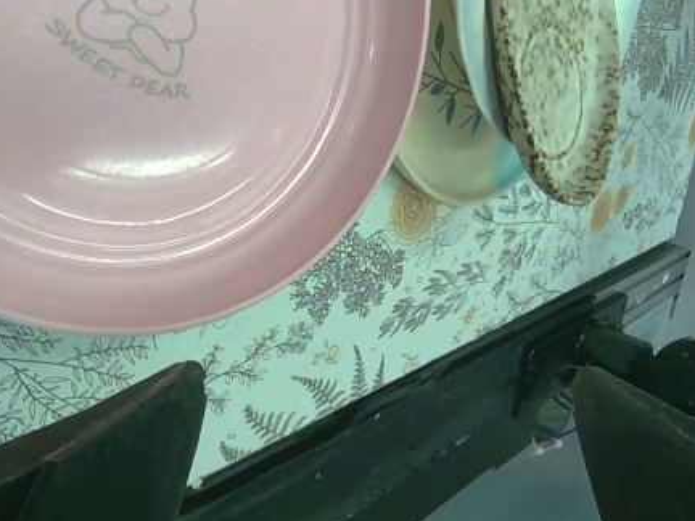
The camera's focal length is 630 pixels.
### Sighting down the gripper, is the speckled plate at (551, 5) within 3.4 cm of that line? (Y/N)
N

### Sighting down the gripper, is the pink plate at (153, 103) within 5 cm of that line? (Y/N)
N

### What's the forward offset of the speckled plate at (551, 5) from the fingertips along the tool axis? Give it in centimeters.
Approximately 22.8 cm

### If we only count the gripper's forward direction, how far is the pink plate at (153, 103) from the fingertips? Give it in centimeters.
Approximately 9.3 cm

